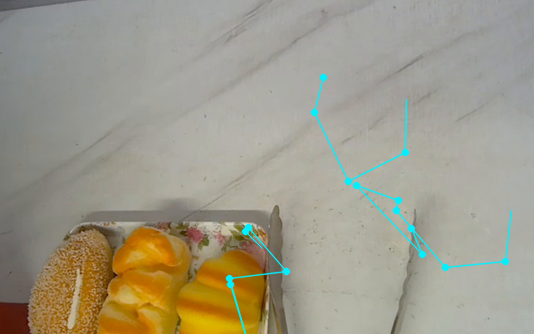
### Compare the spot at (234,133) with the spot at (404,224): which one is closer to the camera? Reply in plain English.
Between the spot at (234,133) and the spot at (404,224), the one that comes first in depth is the spot at (404,224).

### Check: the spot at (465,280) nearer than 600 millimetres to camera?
Yes

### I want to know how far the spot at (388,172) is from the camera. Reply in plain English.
The image puts the spot at (388,172) at a depth of 362 millimetres.

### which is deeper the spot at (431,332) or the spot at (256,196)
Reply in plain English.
Between the spot at (256,196) and the spot at (431,332), the one that lies farther from the camera is the spot at (256,196).

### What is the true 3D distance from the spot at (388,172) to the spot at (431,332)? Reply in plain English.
The 3D distance between the spot at (388,172) and the spot at (431,332) comes to 131 millimetres.

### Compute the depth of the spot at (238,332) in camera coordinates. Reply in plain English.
The camera sees the spot at (238,332) at a depth of 321 millimetres.

